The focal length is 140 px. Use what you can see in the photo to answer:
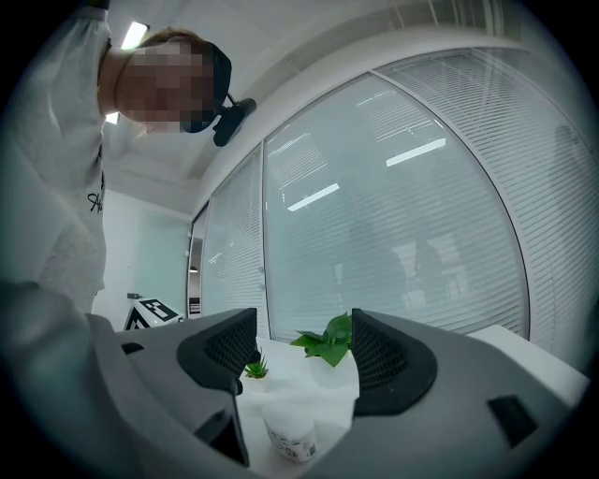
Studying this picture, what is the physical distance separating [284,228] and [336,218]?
0.289 meters

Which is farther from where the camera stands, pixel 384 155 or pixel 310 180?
pixel 310 180

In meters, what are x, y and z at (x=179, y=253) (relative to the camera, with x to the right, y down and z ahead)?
(-1.957, 0.177, 1.854)

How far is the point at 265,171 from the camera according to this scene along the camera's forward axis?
97.4 centimetres

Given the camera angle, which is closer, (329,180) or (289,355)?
(289,355)

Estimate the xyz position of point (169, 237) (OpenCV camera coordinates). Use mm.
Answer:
(-2112, -78, 1792)

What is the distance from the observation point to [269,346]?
0.574m

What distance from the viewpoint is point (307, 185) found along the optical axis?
69.7cm

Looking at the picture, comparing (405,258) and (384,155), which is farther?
(384,155)

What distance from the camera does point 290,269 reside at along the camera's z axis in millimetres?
658

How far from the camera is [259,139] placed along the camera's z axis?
3.760ft

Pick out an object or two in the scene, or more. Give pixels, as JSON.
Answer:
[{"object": "tub", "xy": [292, 435]}]

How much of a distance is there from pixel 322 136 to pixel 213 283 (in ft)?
4.591

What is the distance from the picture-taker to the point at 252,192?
1.015m

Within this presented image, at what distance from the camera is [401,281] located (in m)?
0.391

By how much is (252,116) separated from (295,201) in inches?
73.79

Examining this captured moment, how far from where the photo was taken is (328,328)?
0.313m

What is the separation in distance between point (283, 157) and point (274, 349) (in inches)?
43.94
